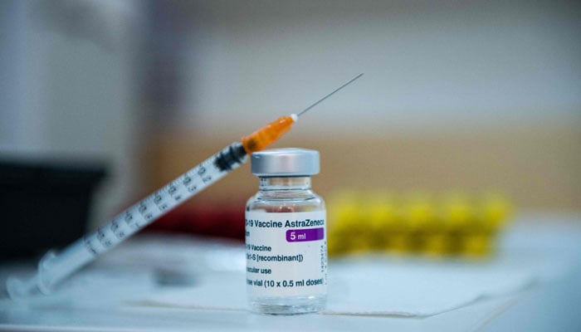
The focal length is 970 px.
1. Could you tell me the width of the vaccine vial @ x=285, y=234?
Around 2.2 cm, I'd say.
2. Distance of the aluminium vial cap @ x=285, y=162 relative to the needle @ x=329, y=95?
Roughly 2.7 cm in a straight line.
3. How much does the vial neck measure along its longest side?
My estimate is 1.4 cm.
4. how big is the syringe lengthwise
My estimate is 12.9 cm.
5. Next: overall length of the aluminium vial cap.
I'd say 1.9 cm.
6. Check the length of the vaccine vial @ x=285, y=234.
4.6 cm or so.
